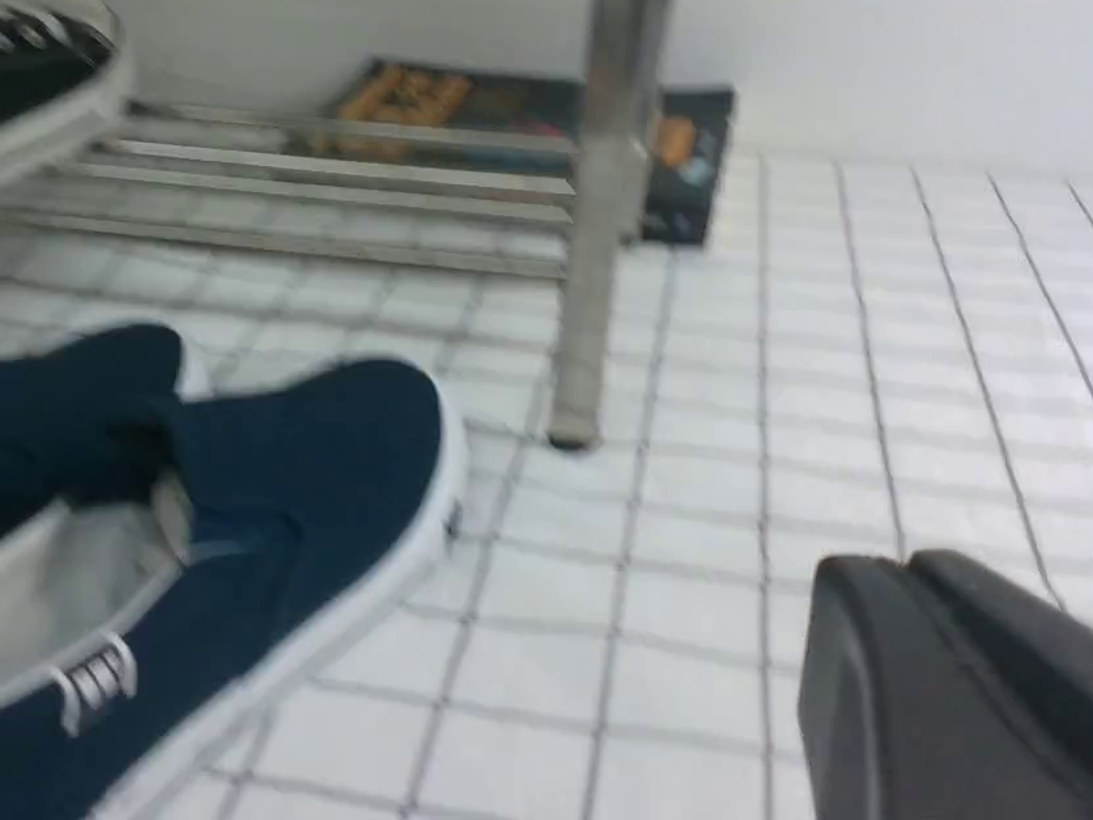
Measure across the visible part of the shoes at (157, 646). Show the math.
Physical span ≈ 8.7 cm
Endpoints: (45, 511), (229, 732)
Span in the image = √((229 − 45)² + (732 − 511)²) = 288 px
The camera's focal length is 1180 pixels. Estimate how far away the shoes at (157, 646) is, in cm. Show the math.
Depth = focal length × physical span / span in the image = 1180 × 8.7 / 288 = 35.6 cm
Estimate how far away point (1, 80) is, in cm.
58.3
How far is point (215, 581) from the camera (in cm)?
34.2
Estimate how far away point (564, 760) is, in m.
0.357
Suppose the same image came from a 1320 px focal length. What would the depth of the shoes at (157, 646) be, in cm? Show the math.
Depth = focal length × physical span / span in the image = 1320 × 8.7 / 288 = 39.9 cm
